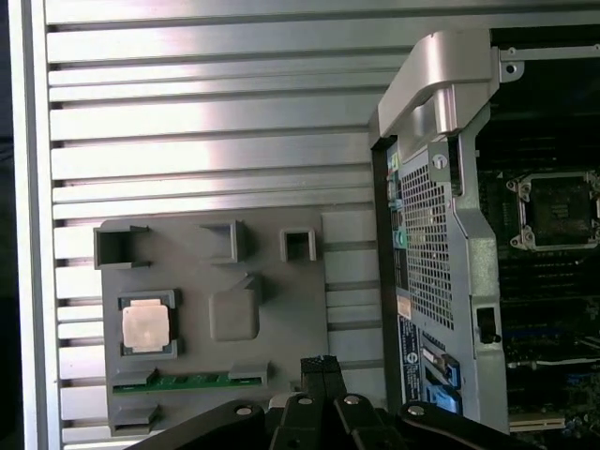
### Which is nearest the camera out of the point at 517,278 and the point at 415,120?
point at 415,120

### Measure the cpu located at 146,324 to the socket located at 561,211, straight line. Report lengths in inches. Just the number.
16.2

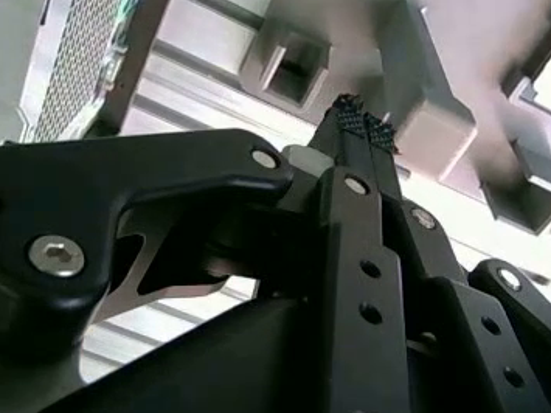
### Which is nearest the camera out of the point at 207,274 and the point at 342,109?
point at 207,274

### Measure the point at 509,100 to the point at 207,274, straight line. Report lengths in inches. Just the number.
11.3

